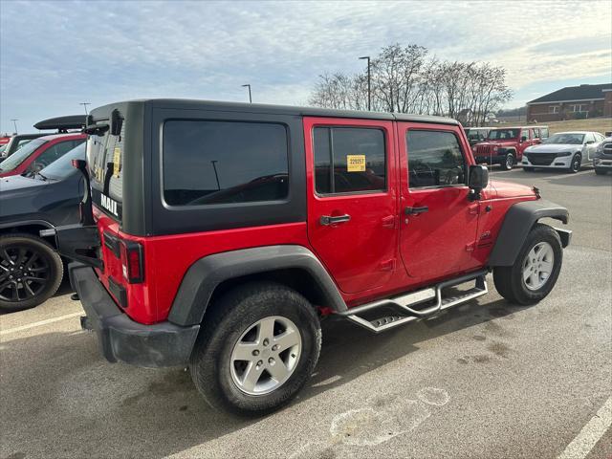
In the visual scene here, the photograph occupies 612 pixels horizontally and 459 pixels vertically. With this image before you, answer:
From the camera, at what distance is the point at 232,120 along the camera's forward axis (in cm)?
248

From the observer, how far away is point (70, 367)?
335cm

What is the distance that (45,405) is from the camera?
2.88 meters

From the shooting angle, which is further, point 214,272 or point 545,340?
point 545,340

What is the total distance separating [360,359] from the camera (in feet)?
11.1

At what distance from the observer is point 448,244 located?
3.64 metres

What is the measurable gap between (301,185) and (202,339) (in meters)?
1.13

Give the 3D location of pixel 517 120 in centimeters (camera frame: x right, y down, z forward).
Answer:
(3820, -1957, 7562)

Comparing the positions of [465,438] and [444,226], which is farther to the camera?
[444,226]

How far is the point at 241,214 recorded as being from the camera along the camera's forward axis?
8.20 feet

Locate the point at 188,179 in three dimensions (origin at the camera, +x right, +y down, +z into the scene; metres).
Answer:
(-0.66, -0.28, 2.35)

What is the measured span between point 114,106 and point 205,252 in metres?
1.09

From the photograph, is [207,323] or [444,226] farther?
[444,226]

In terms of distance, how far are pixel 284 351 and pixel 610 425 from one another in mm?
2042

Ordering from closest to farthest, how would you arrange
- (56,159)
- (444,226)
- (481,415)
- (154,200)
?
(154,200) < (481,415) < (444,226) < (56,159)

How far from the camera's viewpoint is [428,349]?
3.52 m

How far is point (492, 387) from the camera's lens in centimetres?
296

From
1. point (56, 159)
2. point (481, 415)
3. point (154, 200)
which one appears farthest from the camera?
point (56, 159)

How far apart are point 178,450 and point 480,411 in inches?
74.5

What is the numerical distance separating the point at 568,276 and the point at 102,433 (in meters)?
5.27

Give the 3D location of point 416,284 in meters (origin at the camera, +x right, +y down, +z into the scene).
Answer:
(0.94, 0.47, 3.56)

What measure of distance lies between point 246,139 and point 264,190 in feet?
1.08

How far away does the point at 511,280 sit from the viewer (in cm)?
416
